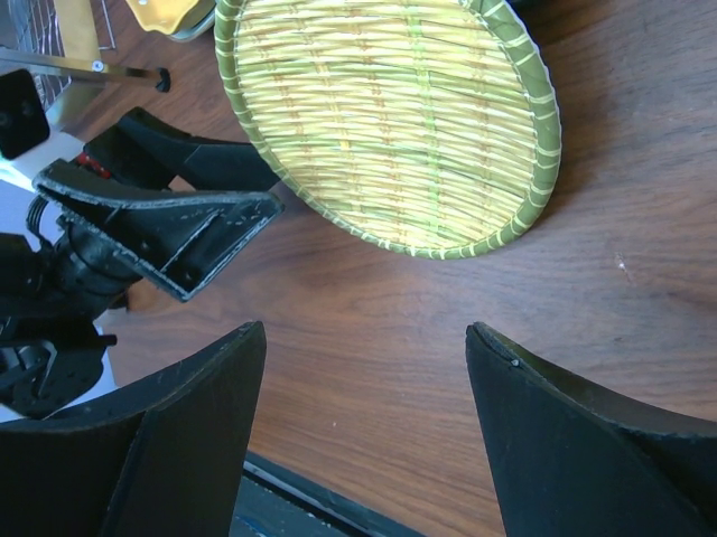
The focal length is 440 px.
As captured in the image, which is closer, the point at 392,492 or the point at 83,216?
the point at 83,216

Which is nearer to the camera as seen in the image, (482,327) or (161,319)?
(482,327)

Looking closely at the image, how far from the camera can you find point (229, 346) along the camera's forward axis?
0.116 metres

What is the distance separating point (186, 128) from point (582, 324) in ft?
1.319

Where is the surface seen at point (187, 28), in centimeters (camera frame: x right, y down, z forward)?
(-14.3, -19.7, 34.7)

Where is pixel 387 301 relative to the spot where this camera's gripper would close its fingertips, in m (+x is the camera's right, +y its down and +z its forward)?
(0.015, 0.000, 0.156)

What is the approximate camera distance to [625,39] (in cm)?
18.3

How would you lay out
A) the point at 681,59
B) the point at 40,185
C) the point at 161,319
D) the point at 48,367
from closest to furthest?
the point at 681,59 < the point at 40,185 < the point at 48,367 < the point at 161,319

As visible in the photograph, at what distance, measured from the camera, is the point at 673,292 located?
19.0 cm

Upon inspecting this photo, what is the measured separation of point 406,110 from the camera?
0.683 ft

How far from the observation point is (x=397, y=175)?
9.69 inches

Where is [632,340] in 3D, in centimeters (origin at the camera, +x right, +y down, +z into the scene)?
(12.5, 3.1, 20.5)

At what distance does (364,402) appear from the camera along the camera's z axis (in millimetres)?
342

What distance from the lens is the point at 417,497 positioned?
1.065 ft

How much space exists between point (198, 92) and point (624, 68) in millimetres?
360

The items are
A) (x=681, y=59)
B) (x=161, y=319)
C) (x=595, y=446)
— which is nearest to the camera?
(x=595, y=446)

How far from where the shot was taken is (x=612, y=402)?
0.264 feet

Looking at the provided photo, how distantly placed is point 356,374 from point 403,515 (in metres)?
0.115

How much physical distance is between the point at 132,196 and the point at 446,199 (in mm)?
168

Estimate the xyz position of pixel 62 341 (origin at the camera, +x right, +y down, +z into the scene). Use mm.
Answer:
(-218, 47, 311)

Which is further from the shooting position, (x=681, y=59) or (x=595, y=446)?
(x=681, y=59)

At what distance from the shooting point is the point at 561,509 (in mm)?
76

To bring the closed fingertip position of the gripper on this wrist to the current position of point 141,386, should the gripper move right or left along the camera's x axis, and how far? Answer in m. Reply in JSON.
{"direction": "left", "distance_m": 0.045}

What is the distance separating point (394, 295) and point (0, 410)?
293 millimetres

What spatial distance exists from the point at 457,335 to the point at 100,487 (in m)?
0.231

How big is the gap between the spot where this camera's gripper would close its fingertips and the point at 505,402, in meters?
0.056

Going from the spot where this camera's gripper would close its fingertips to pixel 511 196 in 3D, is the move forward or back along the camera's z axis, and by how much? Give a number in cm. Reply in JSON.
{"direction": "forward", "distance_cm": 5.6}
